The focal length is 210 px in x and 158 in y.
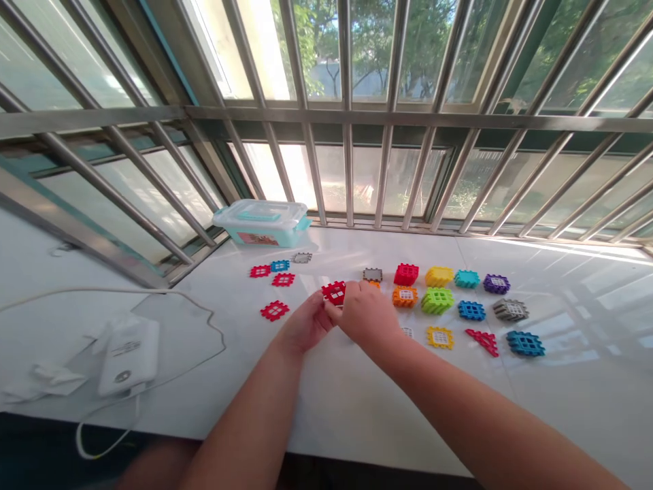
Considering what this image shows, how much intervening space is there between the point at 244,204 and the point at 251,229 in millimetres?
145

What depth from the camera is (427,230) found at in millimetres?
701

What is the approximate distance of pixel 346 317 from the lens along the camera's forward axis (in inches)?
12.77

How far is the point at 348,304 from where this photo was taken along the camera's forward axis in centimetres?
33.1

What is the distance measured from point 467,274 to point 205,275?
2.386ft

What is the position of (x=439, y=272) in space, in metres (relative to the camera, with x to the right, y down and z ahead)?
(0.282, 0.089, 0.481)

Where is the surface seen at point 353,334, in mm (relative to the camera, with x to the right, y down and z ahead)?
(42, 176, 307)

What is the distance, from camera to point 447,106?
43.9cm

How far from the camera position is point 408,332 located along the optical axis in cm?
41.7

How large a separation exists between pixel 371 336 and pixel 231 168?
0.779 metres

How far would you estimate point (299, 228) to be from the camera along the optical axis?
672 mm

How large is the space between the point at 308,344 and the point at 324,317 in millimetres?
67

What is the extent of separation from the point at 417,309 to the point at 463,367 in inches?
6.27

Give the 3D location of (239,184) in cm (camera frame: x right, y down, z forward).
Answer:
(-29.5, -27.9, 81.7)

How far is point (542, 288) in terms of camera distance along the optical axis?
0.853 meters

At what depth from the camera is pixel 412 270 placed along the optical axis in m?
0.494

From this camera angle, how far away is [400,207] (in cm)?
361.3
